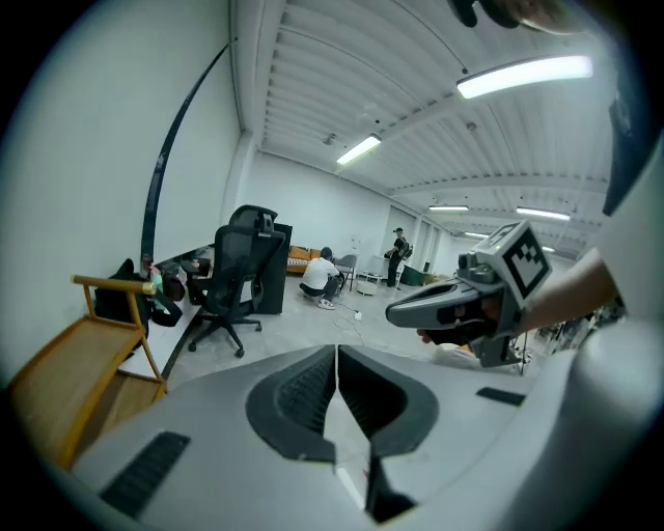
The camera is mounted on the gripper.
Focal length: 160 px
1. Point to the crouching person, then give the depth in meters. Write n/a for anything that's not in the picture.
<317, 278>, 2.19 m
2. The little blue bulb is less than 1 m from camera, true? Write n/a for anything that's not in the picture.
n/a
